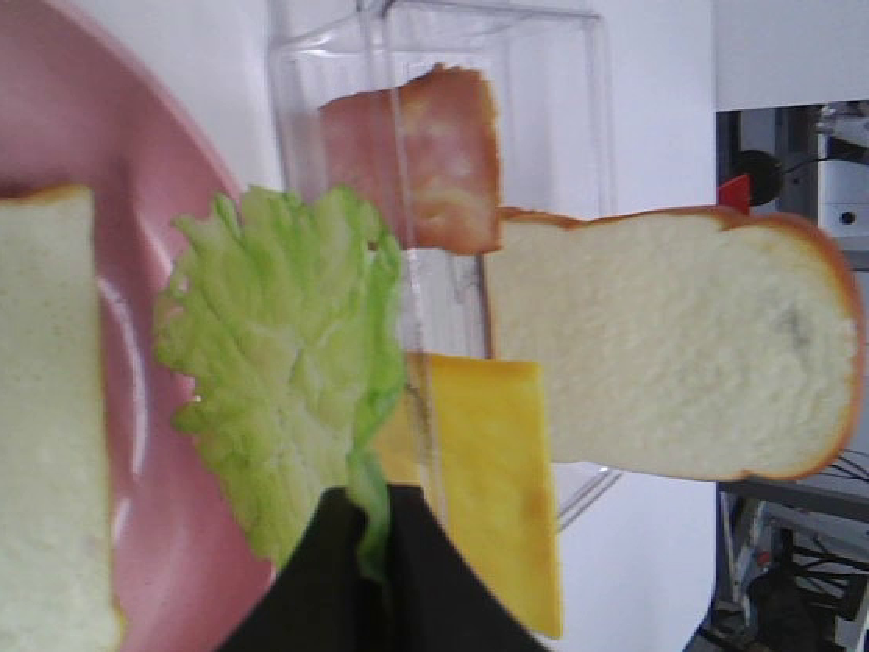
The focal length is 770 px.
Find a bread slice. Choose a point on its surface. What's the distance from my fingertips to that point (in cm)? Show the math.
Where the fingertips would meet: pixel (366, 542), depth ≈ 12.1 cm
Bread slice: pixel (693, 336), depth ≈ 27.8 cm
Forward = object depth − fingertip depth = 27.8 − 12.1 = 15.7 cm
Right of the fingertips ≈ 11.7 cm
Down from the fingertips ≈ -3.3 cm
Total distance = √(forward² + right² + down²) = √(15.7² + 11.7² + (-3.3)²) = 19.9 cm
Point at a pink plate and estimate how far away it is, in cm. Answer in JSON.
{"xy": [0, 97], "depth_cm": 16.2}
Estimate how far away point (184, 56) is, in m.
0.212
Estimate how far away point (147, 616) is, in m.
0.204
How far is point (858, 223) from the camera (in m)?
2.728
